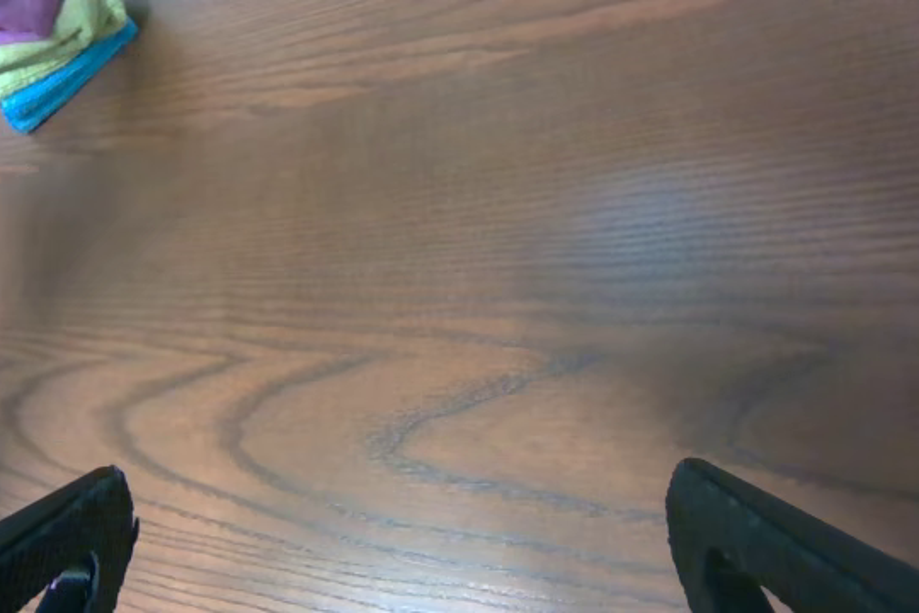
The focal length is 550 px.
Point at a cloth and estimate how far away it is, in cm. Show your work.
Pixel: (28, 108)
Opposite edges: (8, 120), (119, 50)
Span in the image = sqrt((119 - 8)**2 + (120 - 50)**2) = 131 px
Real span ~ 12.0 cm
Depth = focal length * real span / span in the image = 550 * 12.0 / 131 = 50.4 cm
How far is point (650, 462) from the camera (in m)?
0.216
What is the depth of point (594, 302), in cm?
24.7
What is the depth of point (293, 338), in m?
0.311
